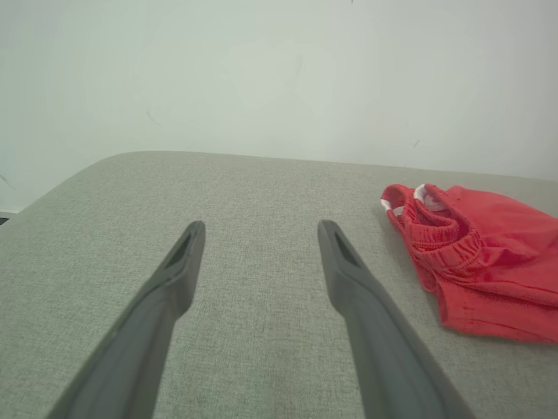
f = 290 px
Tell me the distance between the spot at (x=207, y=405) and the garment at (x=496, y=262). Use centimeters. 23.1 centimeters
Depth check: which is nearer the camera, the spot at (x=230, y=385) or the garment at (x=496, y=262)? the spot at (x=230, y=385)
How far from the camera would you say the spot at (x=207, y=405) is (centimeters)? 15.7 centimeters
